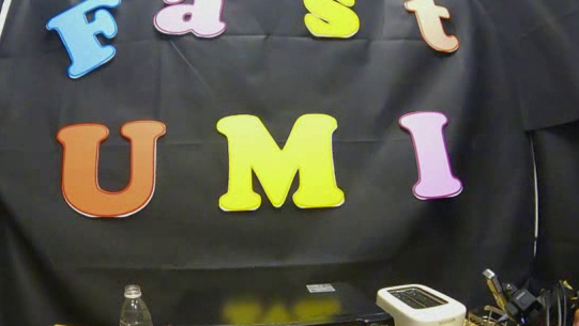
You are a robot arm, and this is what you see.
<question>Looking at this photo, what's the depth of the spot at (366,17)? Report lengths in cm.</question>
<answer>It's 107.5 centimetres away.</answer>
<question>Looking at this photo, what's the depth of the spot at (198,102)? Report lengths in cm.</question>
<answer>It's 90.5 centimetres away.</answer>
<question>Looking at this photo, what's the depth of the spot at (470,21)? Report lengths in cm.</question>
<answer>It's 110.6 centimetres away.</answer>
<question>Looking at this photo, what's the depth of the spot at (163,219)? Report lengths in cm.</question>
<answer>It's 81.7 centimetres away.</answer>
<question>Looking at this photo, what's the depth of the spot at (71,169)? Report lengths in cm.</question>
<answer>It's 78.6 centimetres away.</answer>
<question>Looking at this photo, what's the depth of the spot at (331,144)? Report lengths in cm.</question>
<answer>It's 94.6 centimetres away.</answer>
